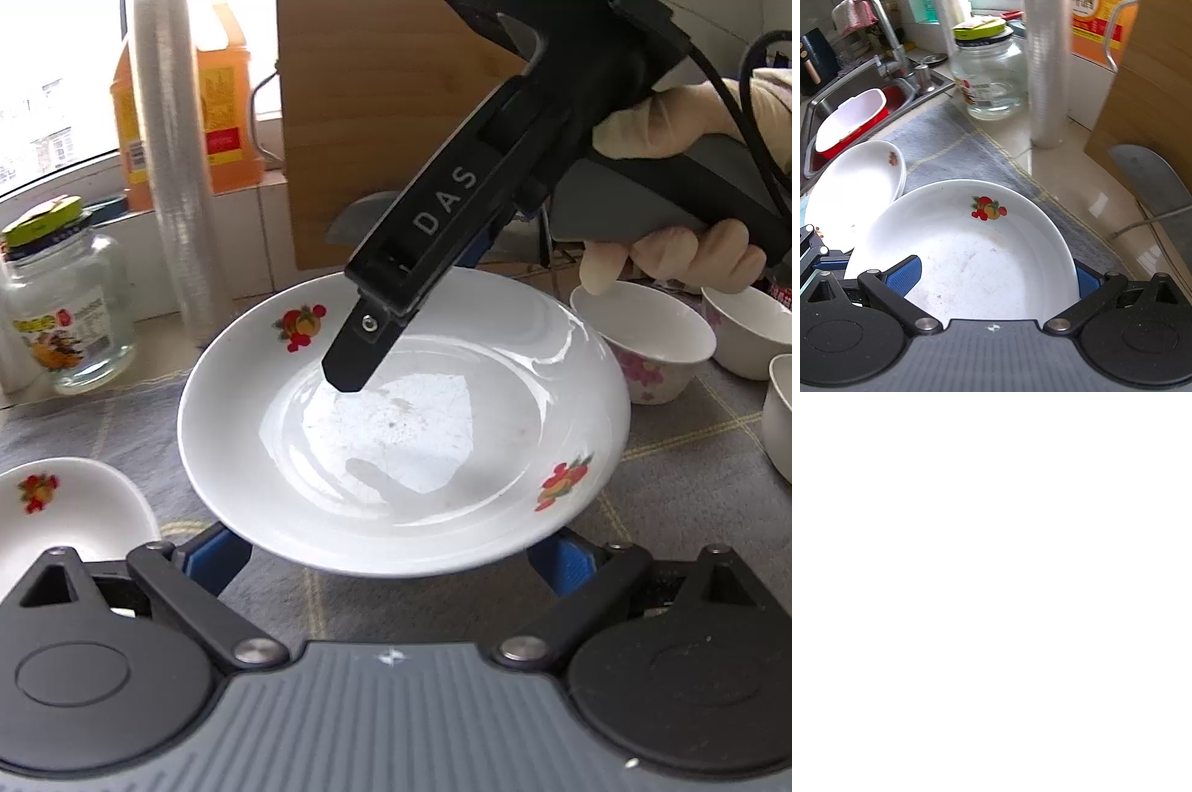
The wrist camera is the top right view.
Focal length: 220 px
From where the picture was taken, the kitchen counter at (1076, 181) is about 0.263 m away.
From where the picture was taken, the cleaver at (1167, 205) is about 0.148 m away.
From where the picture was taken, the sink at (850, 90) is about 0.716 m away.
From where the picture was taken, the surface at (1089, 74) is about 0.243 m away.
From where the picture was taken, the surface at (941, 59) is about 0.507 m away.
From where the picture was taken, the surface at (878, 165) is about 0.311 m away.
